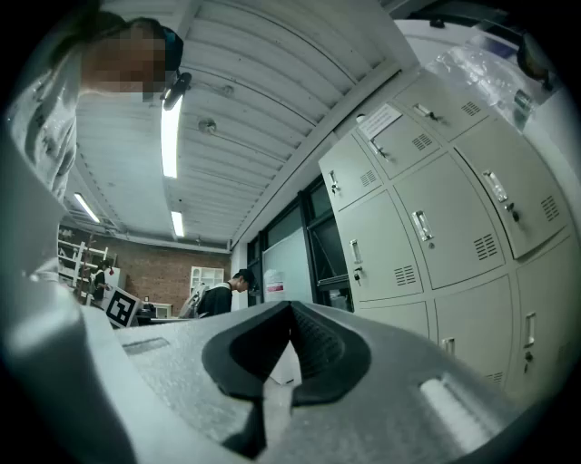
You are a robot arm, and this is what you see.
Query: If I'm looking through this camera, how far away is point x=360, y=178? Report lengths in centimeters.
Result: 62.3 centimeters
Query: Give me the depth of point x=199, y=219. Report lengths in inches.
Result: 127.3 inches
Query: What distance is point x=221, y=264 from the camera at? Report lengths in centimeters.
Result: 441.3 centimeters
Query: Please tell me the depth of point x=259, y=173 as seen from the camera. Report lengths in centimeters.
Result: 225.7 centimeters
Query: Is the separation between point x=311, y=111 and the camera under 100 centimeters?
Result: No
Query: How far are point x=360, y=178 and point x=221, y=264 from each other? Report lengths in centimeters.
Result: 488.4 centimeters
